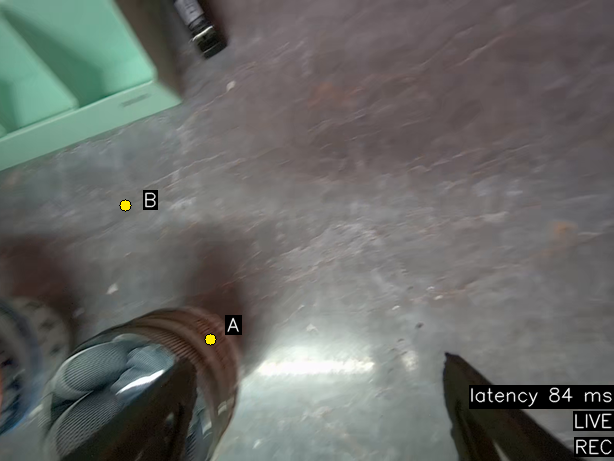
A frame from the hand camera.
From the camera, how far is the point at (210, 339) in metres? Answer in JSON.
{"answer_m": 0.202}
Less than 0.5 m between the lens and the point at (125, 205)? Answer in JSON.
{"answer": true}
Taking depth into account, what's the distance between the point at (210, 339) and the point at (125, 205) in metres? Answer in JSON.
{"answer_m": 0.182}
